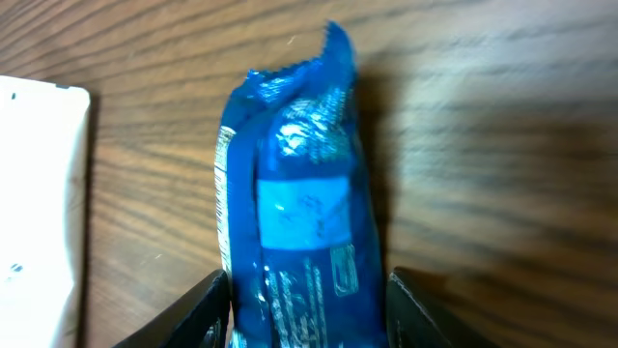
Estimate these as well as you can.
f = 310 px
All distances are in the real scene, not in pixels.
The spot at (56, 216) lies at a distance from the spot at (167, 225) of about 75 mm.
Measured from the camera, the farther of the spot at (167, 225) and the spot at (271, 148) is the spot at (167, 225).
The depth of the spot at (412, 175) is 92 mm.
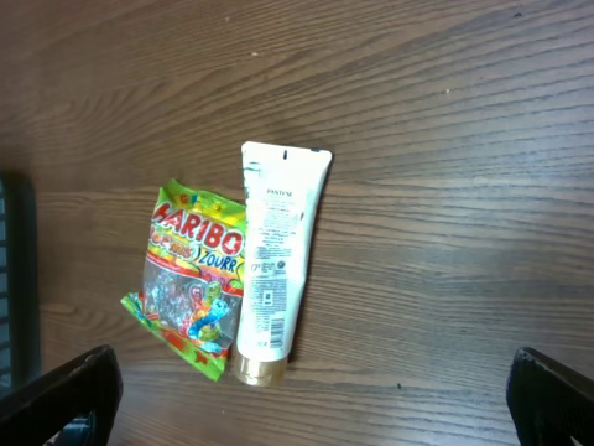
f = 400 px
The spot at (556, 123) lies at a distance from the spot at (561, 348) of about 157 mm.
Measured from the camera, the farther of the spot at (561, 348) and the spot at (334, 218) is the spot at (334, 218).
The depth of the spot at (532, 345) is 281 mm.
